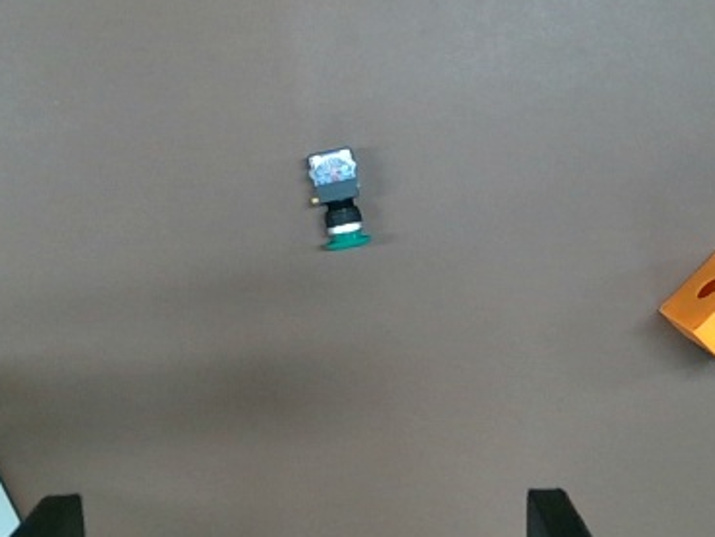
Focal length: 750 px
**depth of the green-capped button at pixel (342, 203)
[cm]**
59.4

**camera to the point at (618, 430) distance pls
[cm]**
64.1

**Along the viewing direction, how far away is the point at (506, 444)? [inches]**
25.5

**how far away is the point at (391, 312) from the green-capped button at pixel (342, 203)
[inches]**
4.1

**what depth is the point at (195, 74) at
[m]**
0.601

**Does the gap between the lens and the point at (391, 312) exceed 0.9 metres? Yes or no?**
no

